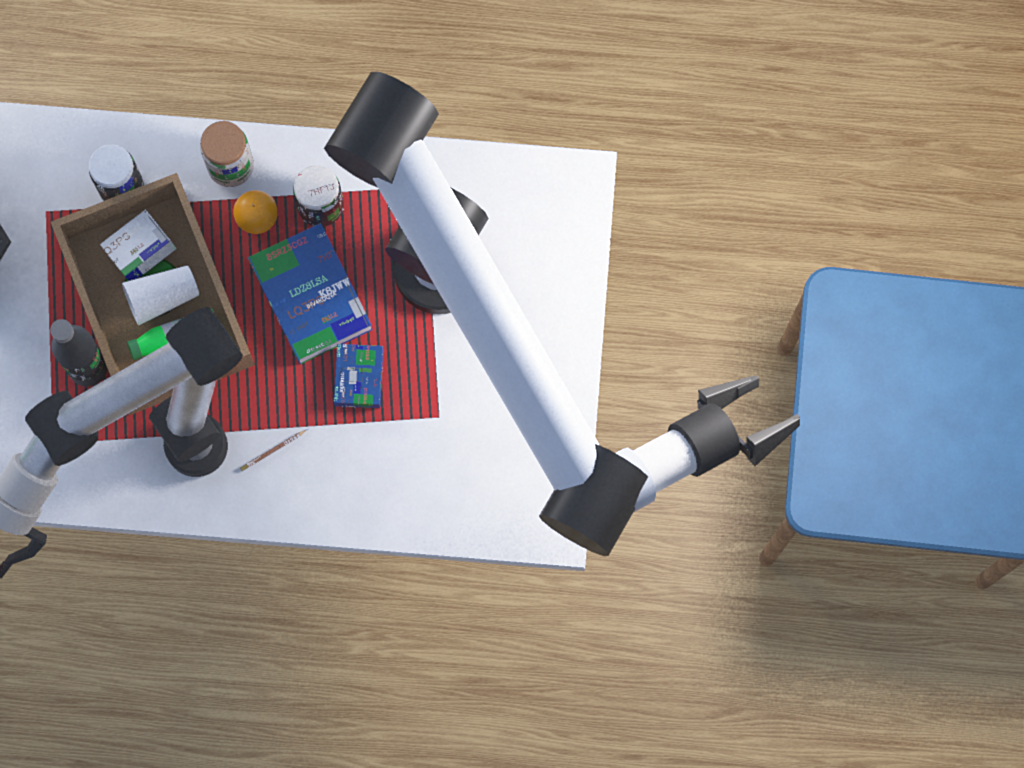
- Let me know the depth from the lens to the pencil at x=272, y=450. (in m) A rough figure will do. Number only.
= 3.6
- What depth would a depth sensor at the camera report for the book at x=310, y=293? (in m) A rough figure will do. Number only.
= 3.7
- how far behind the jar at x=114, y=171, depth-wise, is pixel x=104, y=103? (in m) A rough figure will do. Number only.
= 0.9
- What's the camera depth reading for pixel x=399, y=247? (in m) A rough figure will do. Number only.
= 3.5
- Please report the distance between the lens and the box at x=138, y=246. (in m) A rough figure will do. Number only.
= 3.6
